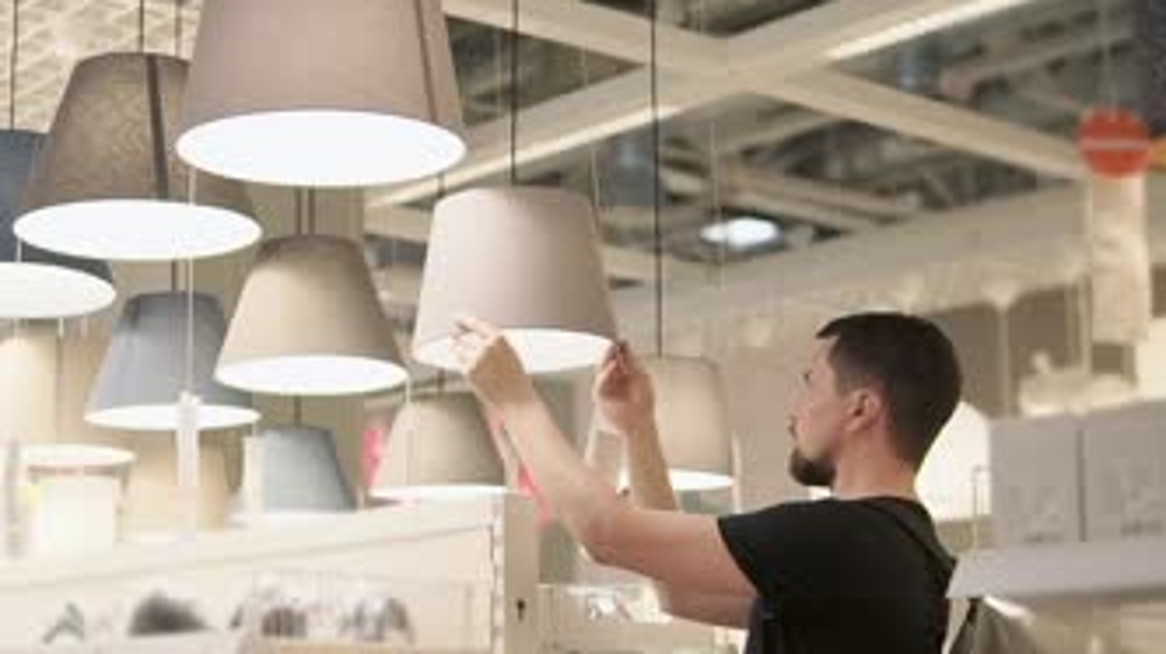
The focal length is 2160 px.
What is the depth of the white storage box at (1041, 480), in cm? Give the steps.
Edge pixels: (1033, 417), (1033, 543)
Actual size ≈ 10.7 cm
Size in pixels = 543 - 417 = 126 px
Depth = focal length · actual size / size in pixels = 2160 · 10.7 / 126 = 183.4 cm
